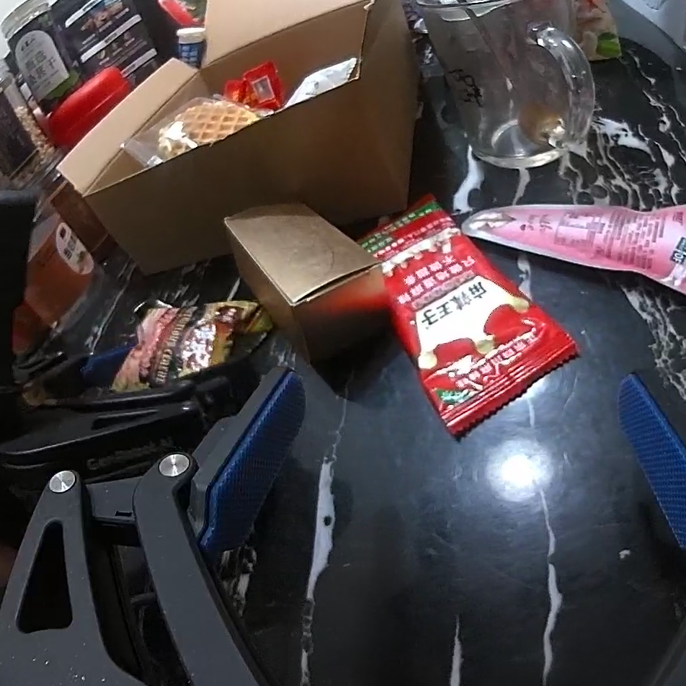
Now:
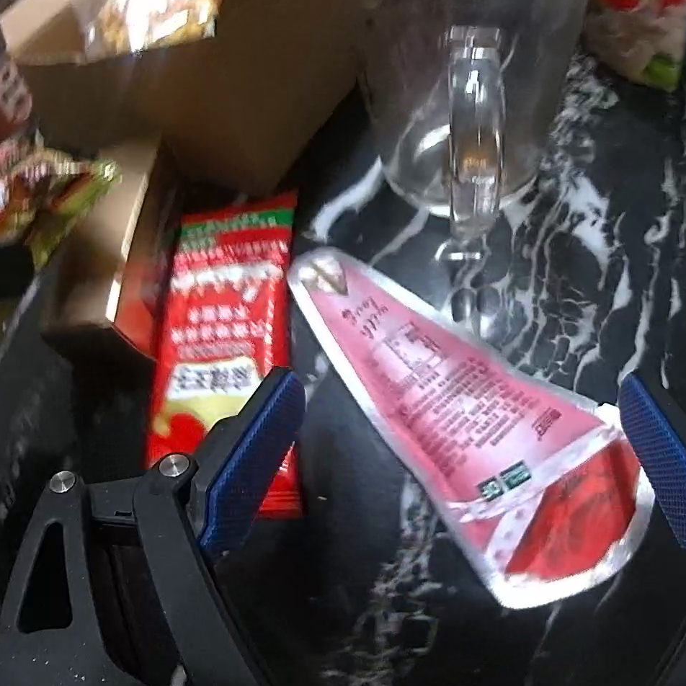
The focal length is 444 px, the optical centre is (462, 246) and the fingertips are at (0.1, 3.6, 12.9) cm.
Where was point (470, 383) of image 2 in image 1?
[625, 219]
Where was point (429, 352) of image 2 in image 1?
[591, 217]
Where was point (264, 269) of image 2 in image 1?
[446, 232]
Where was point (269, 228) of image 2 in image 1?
[429, 214]
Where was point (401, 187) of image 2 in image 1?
[503, 160]
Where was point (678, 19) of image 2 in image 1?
[603, 6]
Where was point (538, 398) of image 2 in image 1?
[665, 211]
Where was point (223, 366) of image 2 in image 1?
[458, 292]
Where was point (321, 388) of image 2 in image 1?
[532, 277]
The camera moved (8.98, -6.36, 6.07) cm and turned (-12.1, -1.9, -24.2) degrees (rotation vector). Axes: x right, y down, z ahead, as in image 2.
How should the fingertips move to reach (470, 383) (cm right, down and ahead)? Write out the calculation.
Same point in image 1: (625, 219)
Lens distortion: small
Without the rotation = (625, 219) rotated by (12.1, 1.9, 24.2) degrees = (661, 200)
Disparity in x = 661 − 470 = 191 px
Pixels from centre = 661 − 462 = 199 px
Depth = (focal length × move right − pixels from centre × move ahead) / disparity = (444 × 8.98 − 199 × 6.07) / 191 = (3987.12 − 1207.93) / 191 = 2779.19 / 191 = 14.6 cm
Right of the camera ≈ 0.2 cm
Down from the camera ≈ 4.7 cm
Offset = (right, down, depth) − fingertips = (0.2, 4.7, 14.6) − (0.1, 3.6, 12.9) = (0.1, 1.1, 1.7) cm
Would closing now pinch that exact spot? maybe
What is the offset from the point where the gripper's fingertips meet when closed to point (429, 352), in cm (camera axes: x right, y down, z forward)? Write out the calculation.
Same point in image 1: (591, 217)
Lens distortion: small
Without the rotation = (591, 217) rotated by (12.1, 1.9, 24.2) degrees = (630, 184)
Disparity in x = 630 − 429 = 201 px
Pixels from centre = 630 − 462 = 168 px
Depth = (focal length × move right − pixels from centre × move ahead) / disparity = (444 × 8.98 − 168 × 6.07) / 201 = (3987.12 − 1019.76) / 201 = 2967.36 / 201 = 14.8 cm
Right of the camera = (x − centre x) × depth / focal length = (429 − 462) × 14.8 / 444 = -1.1 cm
Down from the camera = (y − centre y) × depth / focal length = (352 − 246) × 14.8 / 444 = 3.5 cm
Offset = (right, down, depth) − fingertips = (-1.1, 3.5, 14.8) − (0.1, 3.6, 12.9) = (-1.2, -0.1, 1.9) cm
Would closing now pinch that exact spot? no
